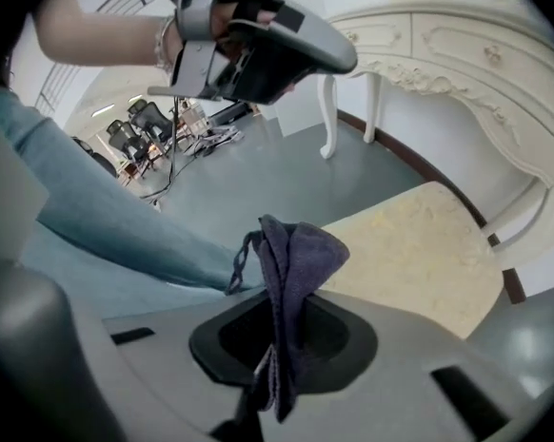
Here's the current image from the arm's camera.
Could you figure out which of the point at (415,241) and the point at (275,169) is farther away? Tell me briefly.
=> The point at (275,169).
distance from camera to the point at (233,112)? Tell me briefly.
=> 195.2cm or so.
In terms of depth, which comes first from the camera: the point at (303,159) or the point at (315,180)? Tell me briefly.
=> The point at (315,180) is closer.
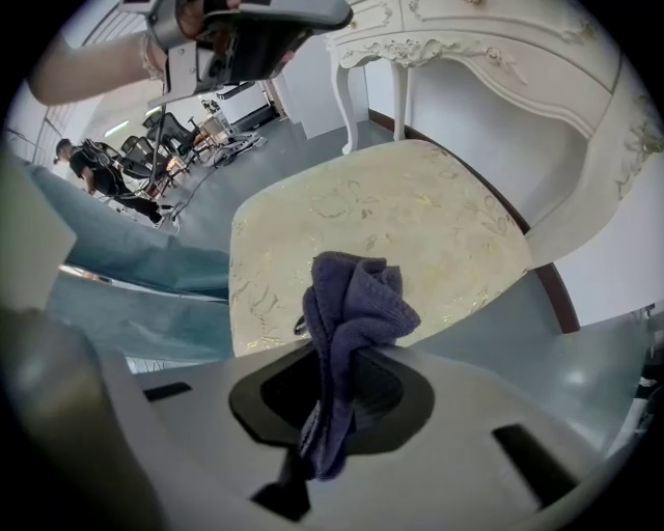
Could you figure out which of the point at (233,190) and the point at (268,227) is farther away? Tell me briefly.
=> The point at (233,190).
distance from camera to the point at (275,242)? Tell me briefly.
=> 15.6cm or so.
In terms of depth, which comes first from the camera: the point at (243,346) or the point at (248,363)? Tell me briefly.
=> The point at (248,363) is closer.
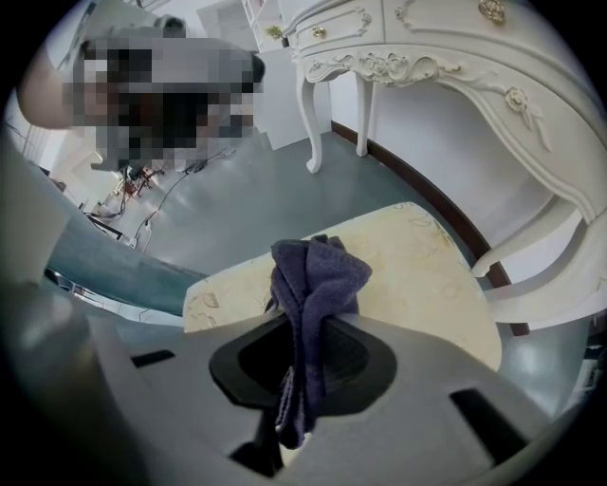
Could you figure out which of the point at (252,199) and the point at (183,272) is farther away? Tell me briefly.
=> The point at (252,199).
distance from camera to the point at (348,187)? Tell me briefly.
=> 76.5cm or so.
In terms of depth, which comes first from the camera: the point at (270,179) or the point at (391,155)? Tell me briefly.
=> The point at (391,155) is closer.
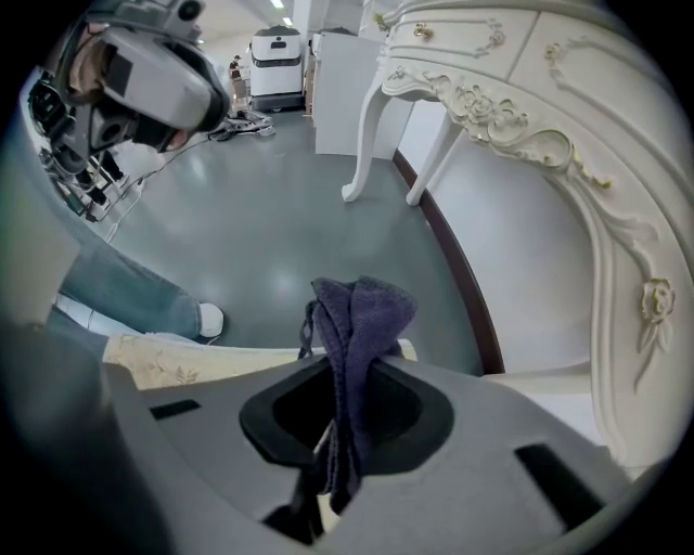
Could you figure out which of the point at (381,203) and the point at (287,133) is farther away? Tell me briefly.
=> The point at (287,133).
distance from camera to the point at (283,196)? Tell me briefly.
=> 76.5cm or so.
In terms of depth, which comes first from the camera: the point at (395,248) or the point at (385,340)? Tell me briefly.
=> The point at (385,340) is closer.
